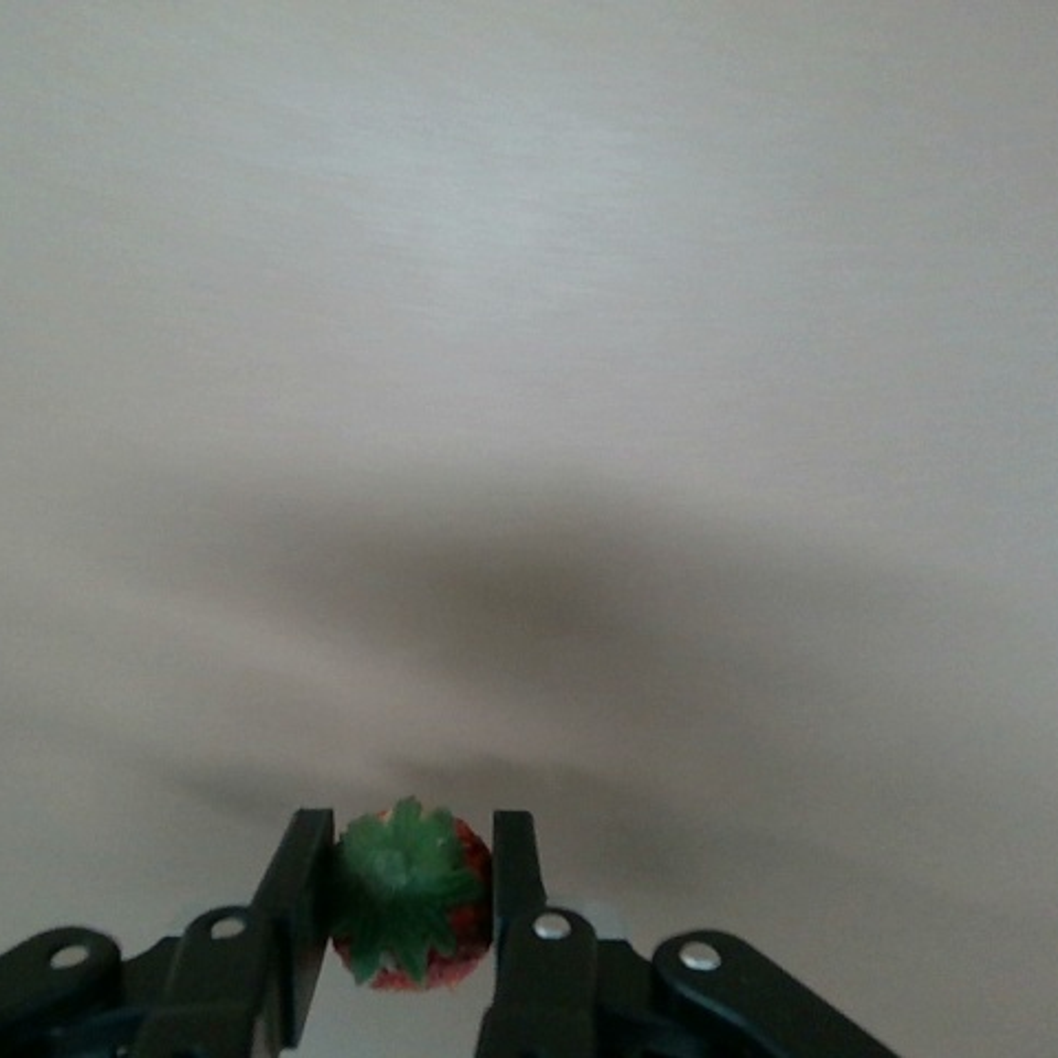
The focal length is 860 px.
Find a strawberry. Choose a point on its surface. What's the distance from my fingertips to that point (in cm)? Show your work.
Where the fingertips would meet: pixel (409, 861), depth ≈ 16.4 cm
Strawberry: pixel (408, 865), depth ≈ 14.2 cm
Forward = object depth - fingertip depth = 14.2 - 16.4 = -2.2 cm
Right of the fingertips ≈ 0.1 cm
Down from the fingertips ≈ -0.8 cm
Total distance = sqrt(forward^2 + right^2 + down^2) = sqrt((-2.2)^2 + 0.1^2 + (-0.8)^2) = 2.3 cm
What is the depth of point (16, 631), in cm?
21.1
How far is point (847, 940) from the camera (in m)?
0.210
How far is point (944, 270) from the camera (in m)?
0.182
